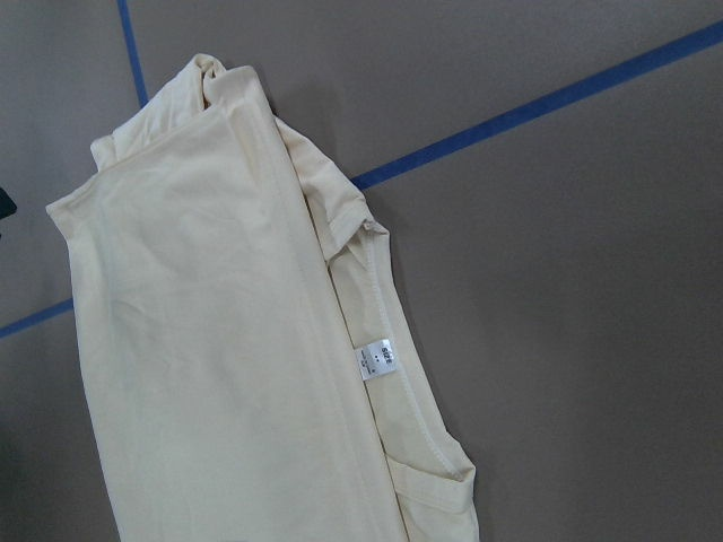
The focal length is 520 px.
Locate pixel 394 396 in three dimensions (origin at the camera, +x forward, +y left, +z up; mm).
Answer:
(326, -20, -80)

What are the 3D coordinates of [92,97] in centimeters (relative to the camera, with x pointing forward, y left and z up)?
(46.1, 24.0, 15.2)

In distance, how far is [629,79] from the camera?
27.2 centimetres

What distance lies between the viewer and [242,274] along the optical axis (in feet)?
1.224

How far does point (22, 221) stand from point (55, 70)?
147 millimetres

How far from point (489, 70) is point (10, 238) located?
476mm

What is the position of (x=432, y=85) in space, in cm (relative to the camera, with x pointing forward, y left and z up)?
(31.8, -4.2, 11.2)

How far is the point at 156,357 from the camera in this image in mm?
411

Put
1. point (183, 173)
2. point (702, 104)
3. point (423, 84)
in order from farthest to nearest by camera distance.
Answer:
point (183, 173)
point (423, 84)
point (702, 104)

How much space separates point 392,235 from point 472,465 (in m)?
0.145

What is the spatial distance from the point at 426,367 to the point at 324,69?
0.208 m

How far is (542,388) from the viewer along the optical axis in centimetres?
28.9

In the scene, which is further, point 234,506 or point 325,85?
point 234,506

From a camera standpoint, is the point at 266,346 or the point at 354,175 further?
the point at 266,346

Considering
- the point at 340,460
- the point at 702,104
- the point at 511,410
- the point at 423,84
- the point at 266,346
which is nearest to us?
the point at 702,104

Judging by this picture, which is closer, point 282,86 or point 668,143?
point 668,143

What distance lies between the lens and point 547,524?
0.287 m

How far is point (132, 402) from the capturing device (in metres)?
0.421

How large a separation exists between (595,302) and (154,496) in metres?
0.355

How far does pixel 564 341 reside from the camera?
285mm

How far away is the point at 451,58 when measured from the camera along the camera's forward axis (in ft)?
1.027

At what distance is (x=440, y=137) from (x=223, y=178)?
6.46 inches

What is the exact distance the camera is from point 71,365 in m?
0.468
